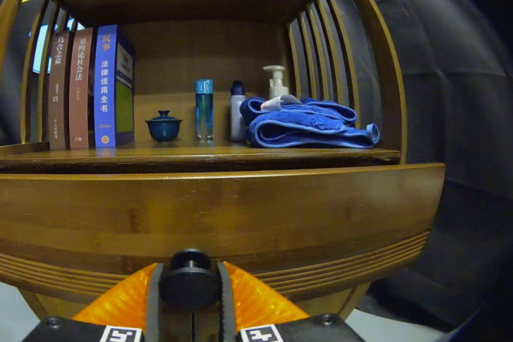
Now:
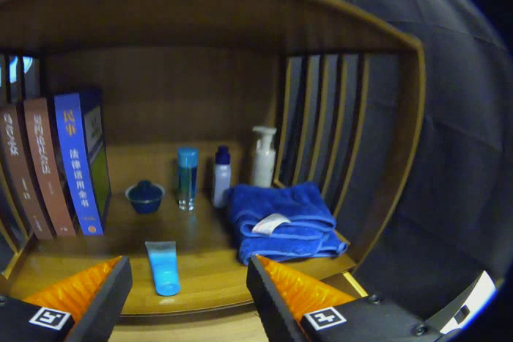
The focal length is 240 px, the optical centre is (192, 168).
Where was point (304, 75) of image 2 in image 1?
[301, 30]
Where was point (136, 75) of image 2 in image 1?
[164, 38]
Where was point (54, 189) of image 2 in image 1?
[81, 96]
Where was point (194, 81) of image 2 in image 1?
[211, 43]
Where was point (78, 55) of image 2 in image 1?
[120, 26]
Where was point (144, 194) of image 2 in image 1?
[163, 122]
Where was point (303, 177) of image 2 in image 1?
hidden
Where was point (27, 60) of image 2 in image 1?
[81, 25]
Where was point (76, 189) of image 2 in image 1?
[99, 95]
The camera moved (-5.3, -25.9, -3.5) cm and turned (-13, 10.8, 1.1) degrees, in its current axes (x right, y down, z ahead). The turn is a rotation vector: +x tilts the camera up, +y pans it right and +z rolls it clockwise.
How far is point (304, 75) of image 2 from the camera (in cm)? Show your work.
In image 1: (301, 30)
Lens distortion: too large to triangulate
Depth by eye ≈ 40.9 cm
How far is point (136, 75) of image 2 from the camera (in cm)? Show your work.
In image 1: (164, 38)
Lens distortion: too large to triangulate
Depth by eye ≈ 42.8 cm
